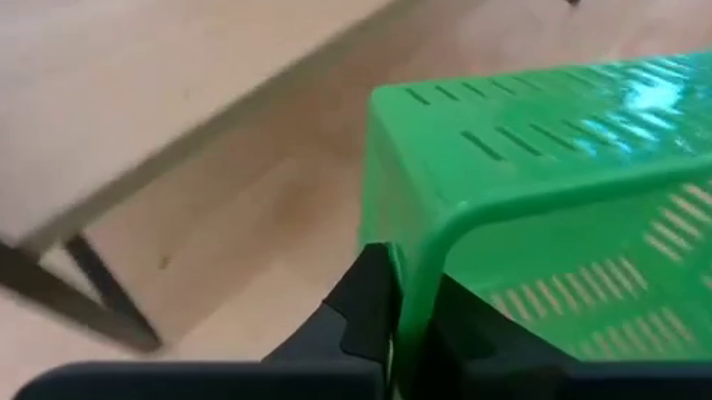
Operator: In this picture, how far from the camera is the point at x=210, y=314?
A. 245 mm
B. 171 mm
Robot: A.
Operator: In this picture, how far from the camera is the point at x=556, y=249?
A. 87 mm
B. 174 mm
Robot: B.
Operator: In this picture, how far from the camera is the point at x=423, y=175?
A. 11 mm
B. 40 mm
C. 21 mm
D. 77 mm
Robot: D.
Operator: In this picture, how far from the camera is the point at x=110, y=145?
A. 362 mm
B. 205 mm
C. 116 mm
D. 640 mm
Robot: C.
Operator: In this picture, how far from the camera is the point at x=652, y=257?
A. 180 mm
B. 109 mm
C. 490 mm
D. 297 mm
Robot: A.
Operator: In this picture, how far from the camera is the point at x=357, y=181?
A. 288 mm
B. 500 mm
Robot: A.
